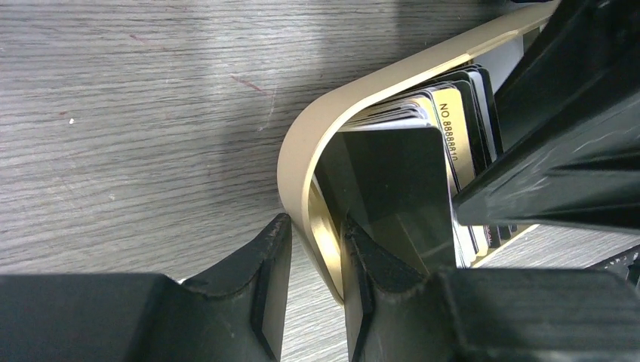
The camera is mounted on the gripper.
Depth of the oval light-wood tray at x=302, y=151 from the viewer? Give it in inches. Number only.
4.5
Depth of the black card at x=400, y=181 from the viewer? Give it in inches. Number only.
4.8
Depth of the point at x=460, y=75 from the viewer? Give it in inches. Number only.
4.8
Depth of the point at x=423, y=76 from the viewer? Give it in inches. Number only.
4.5
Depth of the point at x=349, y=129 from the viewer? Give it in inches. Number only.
4.9
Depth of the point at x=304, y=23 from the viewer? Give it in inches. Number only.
5.3
